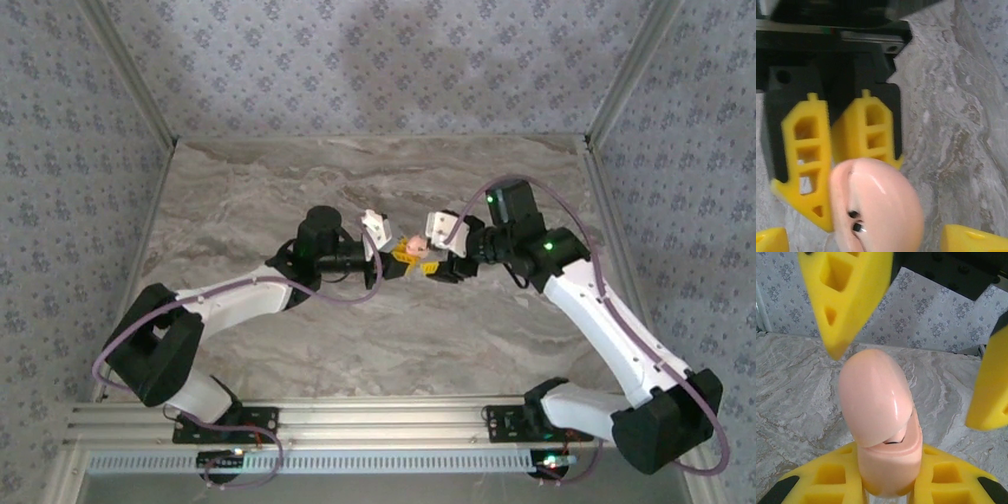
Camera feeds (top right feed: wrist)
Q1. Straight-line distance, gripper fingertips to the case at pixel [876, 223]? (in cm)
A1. 0.8 cm

